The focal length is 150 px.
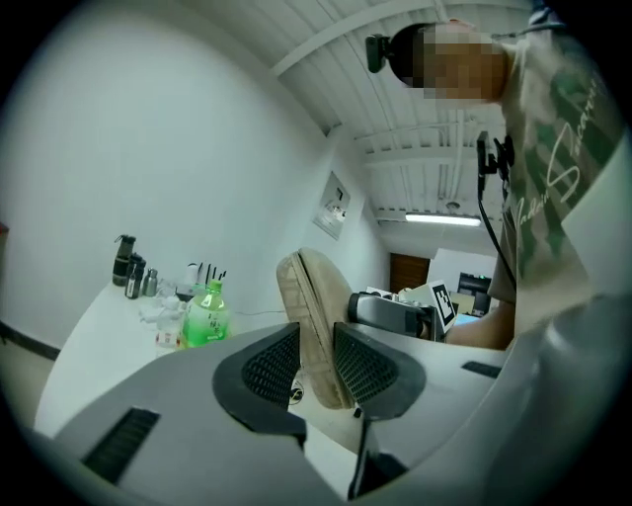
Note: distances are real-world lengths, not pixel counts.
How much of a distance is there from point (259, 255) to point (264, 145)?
906 mm

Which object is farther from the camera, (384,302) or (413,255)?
(413,255)

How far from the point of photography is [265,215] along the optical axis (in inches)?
45.91

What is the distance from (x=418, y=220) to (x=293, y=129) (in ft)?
7.414

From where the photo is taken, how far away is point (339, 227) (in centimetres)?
165.5

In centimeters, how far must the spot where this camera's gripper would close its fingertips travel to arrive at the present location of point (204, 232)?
105.6

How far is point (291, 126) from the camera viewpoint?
1180mm

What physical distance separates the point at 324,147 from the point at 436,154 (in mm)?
1342

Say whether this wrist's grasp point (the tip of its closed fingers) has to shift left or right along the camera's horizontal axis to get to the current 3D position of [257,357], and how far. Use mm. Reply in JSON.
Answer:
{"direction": "left", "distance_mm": 39}

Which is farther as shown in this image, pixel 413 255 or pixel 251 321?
pixel 413 255

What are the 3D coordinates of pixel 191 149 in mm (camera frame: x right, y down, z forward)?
(-785, -636, 659)

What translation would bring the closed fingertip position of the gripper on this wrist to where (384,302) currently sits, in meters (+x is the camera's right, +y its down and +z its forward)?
(0.050, -0.009, 0.007)

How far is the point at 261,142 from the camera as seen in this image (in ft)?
3.305

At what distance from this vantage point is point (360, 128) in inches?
59.01

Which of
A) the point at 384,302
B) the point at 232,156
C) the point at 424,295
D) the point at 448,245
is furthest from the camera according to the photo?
the point at 448,245

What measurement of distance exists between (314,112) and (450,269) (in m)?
4.870

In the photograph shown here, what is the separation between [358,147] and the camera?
5.837ft

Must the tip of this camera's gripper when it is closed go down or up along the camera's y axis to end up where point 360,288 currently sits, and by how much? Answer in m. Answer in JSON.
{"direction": "down", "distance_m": 0.717}

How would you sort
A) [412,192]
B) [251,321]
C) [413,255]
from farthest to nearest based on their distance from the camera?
[413,255]
[412,192]
[251,321]

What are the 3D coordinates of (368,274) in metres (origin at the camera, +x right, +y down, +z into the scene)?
(1.180, 0.522, 3.254)

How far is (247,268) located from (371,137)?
206.6 cm

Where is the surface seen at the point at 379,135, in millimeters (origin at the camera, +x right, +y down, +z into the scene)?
(780, -1431, 1499)

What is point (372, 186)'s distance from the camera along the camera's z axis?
2.495 m

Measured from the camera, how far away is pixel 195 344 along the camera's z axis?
262 millimetres

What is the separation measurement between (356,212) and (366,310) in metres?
1.966

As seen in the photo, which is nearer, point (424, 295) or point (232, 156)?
point (424, 295)

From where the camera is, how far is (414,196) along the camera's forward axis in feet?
7.545
